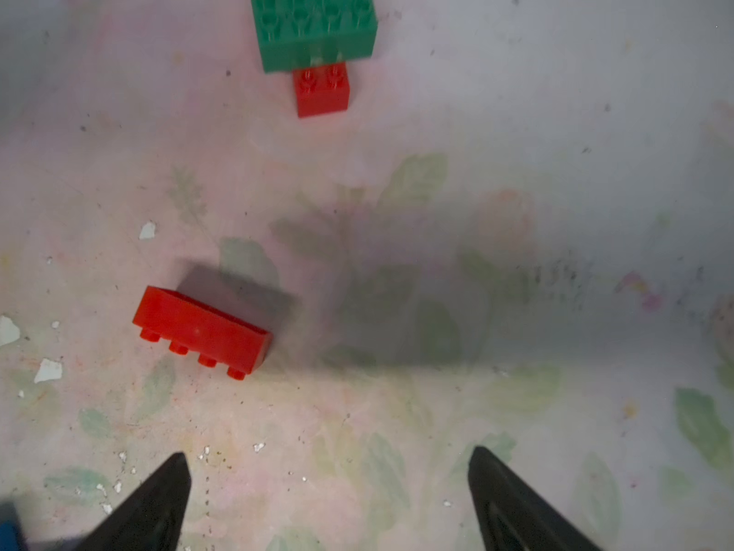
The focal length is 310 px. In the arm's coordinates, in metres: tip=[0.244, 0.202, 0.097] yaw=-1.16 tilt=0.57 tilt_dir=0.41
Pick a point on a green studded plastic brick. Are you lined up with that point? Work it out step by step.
Green studded plastic brick: at (309, 33)
Where the gripper would land: (323, 394)
Offset right in the picture ≈ -0.009 m
Offset up in the picture ≈ 0.180 m
Picture right, in the arm's axes = (cos(yaw), sin(yaw)) = (cos(-1.16), sin(-1.16)) = (0.399, -0.917)
Picture up, in the arm's axes = (-sin(yaw), cos(yaw)) = (0.917, 0.399)
Move = offset right × picture right + offset up × picture up = -0.009 × (0.399, -0.917) + 0.180 × (0.917, 0.399) = (0.161, 0.080) m
Goal = tip + move = (0.244, 0.202) + (0.161, 0.080) = (0.405, 0.282) m
Length of the move = √(0.161² + 0.080²) = 0.180 m
Lined up (within 0.02 m)? 0.180 ≥ 0.02, so no
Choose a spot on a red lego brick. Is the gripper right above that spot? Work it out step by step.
Red lego brick: at (172, 316)
Where the gripper would land: (323, 394)
Offset right in the picture ≈ -0.074 m
Offset up in the picture ≈ 0.042 m
Picture right, in the arm's axes = (cos(yaw), sin(yaw)) = (cos(-1.16), sin(-1.16)) = (0.399, -0.917)
Picture up, in the arm's axes = (-sin(yaw), cos(yaw)) = (0.917, 0.399)
Move = offset right × picture right + offset up × picture up = -0.074 × (0.399, -0.917) + 0.042 × (0.917, 0.399) = (0.009, 0.085) m
Goal = tip + move = (0.244, 0.202) + (0.009, 0.085) = (0.253, 0.287) m
Length of the move = √(0.009² + 0.085²) = 0.085 m
Lined up (within 0.02 m)? 0.085 ≥ 0.02, so no
